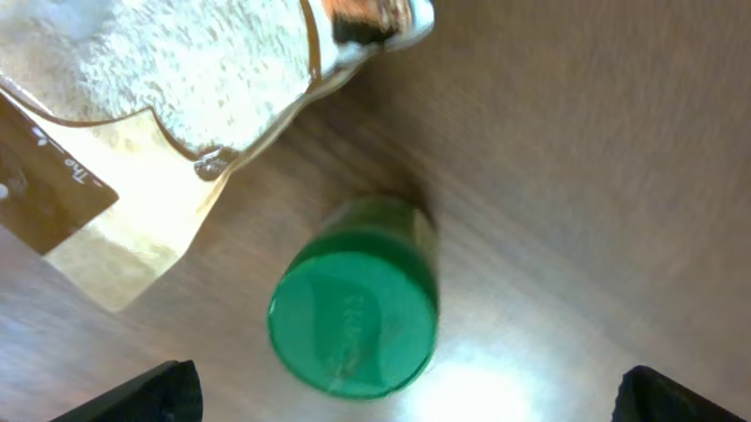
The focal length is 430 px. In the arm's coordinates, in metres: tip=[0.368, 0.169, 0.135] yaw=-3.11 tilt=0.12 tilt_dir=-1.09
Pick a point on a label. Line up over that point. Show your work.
Label: pixel (48, 196)
Going straight down, the gripper lands at: (410, 275)
Gap right in the image: about -0.186 m
Gap up in the image: about 0.014 m
Image right, in the arm's axes = (cos(yaw), sin(yaw)) = (cos(-3.11), sin(-3.11)) = (-1.000, -0.032)
Image up, in the arm's axes = (-sin(yaw), cos(yaw)) = (0.032, -1.000)
Move = gap right * image right + gap up * image up = -0.186 * (-1.000, -0.032) + 0.014 * (0.032, -1.000) = (0.186, -0.008) m
New position = tip + move = (0.368, 0.169) + (0.186, -0.008) = (0.554, 0.161) m
Distance to move = sqrt(0.186^2 + (-0.008)^2) = 0.186 m
Lined up already (within 0.02 m)? 0.186 >= 0.02, so no
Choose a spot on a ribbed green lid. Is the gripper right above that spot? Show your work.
Ribbed green lid: pixel (350, 311)
Going straight down, the gripper lands at: (410, 275)
Gap right in the image: about -0.022 m
Gap up in the image: about -0.014 m
Image right, in the arm's axes = (cos(yaw), sin(yaw)) = (cos(-3.11), sin(-3.11)) = (-1.000, -0.032)
Image up, in the arm's axes = (-sin(yaw), cos(yaw)) = (0.032, -1.000)
Move = gap right * image right + gap up * image up = -0.022 * (-1.000, -0.032) + (-0.014) * (0.032, -1.000) = (0.022, 0.015) m
New position = tip + move = (0.368, 0.169) + (0.022, 0.015) = (0.390, 0.184) m
Distance to move = sqrt(0.022^2 + 0.015^2) = 0.027 m
Lined up (within 0.02 m)? 0.027 >= 0.02, so no
